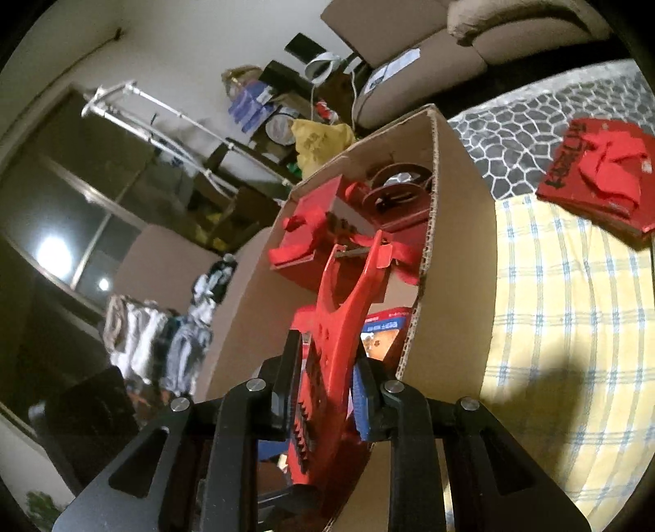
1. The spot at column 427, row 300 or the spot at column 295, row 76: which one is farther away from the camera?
the spot at column 295, row 76
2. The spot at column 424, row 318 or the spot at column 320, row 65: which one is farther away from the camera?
the spot at column 320, row 65
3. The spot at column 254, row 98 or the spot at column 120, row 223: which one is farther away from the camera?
the spot at column 254, row 98
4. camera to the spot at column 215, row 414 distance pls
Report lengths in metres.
around 0.070 m
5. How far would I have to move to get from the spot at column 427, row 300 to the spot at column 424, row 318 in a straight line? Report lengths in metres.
around 0.009 m
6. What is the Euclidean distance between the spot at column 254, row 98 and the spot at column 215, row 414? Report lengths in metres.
around 1.794 m
